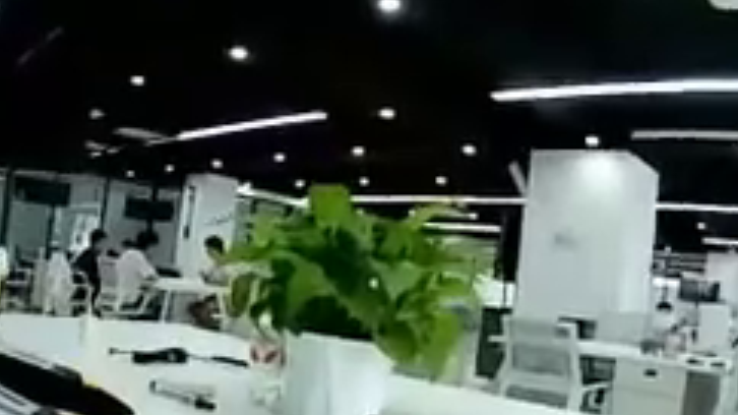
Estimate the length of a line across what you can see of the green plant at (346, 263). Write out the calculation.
Actual size ≈ 32.7 cm
Edge pixels: (248, 236), (474, 299)
Apparent size = √((474 - 248)² + (299 - 236)²) = 235 px
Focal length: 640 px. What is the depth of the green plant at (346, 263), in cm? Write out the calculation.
Distance = focal length · actual size / apparent size = 640 · 32.7 / 235 = 89.1 cm
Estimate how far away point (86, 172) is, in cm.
507.1
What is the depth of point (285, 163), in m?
5.260
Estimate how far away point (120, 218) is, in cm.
517.0
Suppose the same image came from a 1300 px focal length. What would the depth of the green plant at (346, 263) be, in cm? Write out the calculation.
Distance = focal length · actual size / apparent size = 1300 · 32.7 / 235 = 180.9 cm
